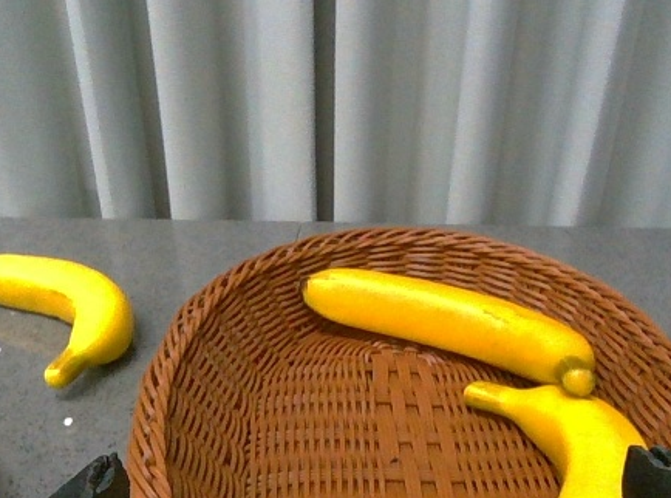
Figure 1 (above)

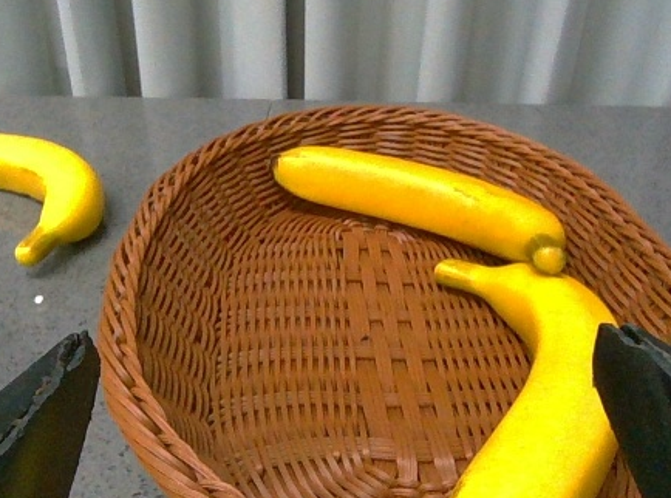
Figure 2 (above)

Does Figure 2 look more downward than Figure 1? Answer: yes
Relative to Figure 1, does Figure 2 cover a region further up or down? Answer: down
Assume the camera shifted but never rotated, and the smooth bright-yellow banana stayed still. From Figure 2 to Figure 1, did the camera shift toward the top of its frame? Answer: yes
